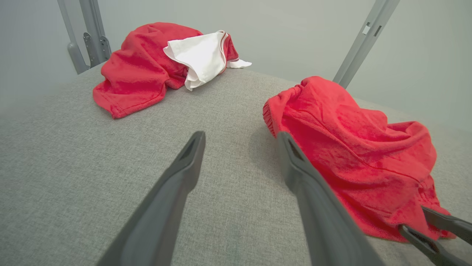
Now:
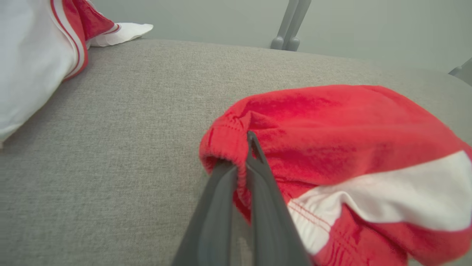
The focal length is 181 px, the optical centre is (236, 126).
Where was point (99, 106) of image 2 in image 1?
[230, 88]
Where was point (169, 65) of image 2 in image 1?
[262, 81]
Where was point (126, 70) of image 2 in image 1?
[241, 78]
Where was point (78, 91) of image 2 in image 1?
[219, 81]
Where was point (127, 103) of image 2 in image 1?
[243, 90]
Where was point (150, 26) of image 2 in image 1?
[250, 63]
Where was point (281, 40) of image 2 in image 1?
hidden
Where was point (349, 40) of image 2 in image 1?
[394, 103]
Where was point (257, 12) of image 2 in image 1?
[315, 69]
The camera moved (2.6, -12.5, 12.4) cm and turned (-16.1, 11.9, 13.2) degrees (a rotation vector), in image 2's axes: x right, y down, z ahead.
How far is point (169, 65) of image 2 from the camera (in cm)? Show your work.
In image 1: (262, 81)
Lens distortion: small
Without the rotation = (262, 81) rotated by (16.1, -11.9, -13.2) degrees = (206, 21)
Parallax in y = 21 − 65 = -44 px
Pixels from centre = 21 − 126 = -105 px
Depth = (focal length × move down − pixels from centre × move ahead) / parallax = (181 × (-12.5) − (-105) × 12.4) / (-44) = (-2262.5 − (-1302)) / (-44) = -960.5 / (-44) = 21.8 cm
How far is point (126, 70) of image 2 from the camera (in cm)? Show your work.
In image 1: (241, 78)
Lens distortion: small
Without the rotation = (241, 78) rotated by (16.1, -11.9, -13.2) degrees = (182, 21)
Parallax in x = 182 − 126 = 56 px
Pixels from centre = 182 − 236 = -54 px
Depth = (focal length × move right − pixels from centre × move ahead) / parallax = (181 × 2.6 − (-54) × 12.4) / 56 = (470.6 − (-669.6)) / 56 = 1140.2 / 56 = 20.4 cm
